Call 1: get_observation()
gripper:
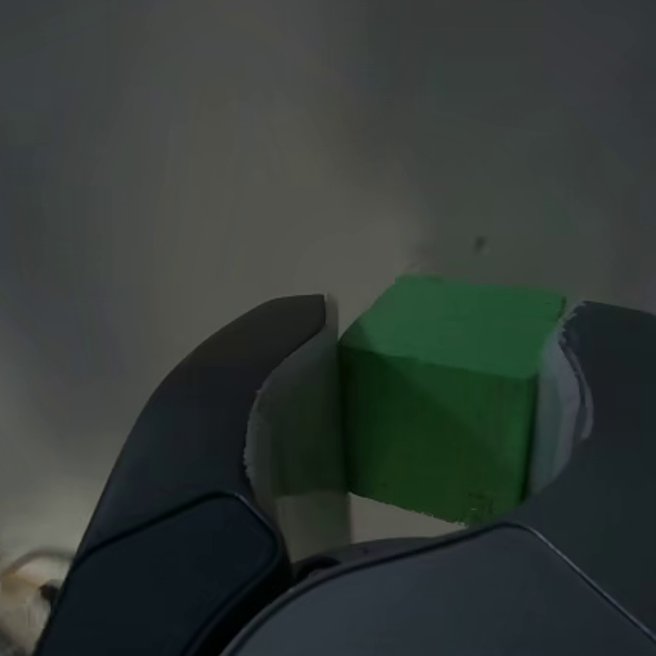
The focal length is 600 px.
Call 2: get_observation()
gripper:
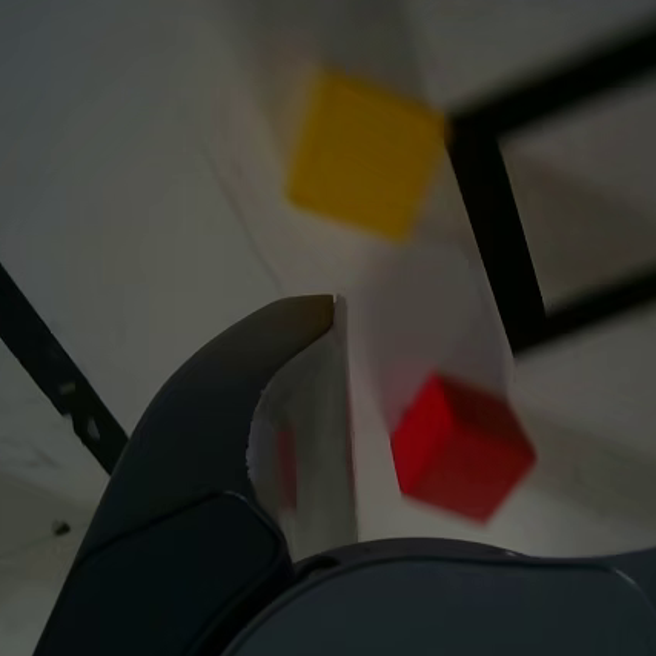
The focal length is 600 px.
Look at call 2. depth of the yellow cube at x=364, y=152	17.7 cm.
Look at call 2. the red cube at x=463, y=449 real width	5.7 cm.
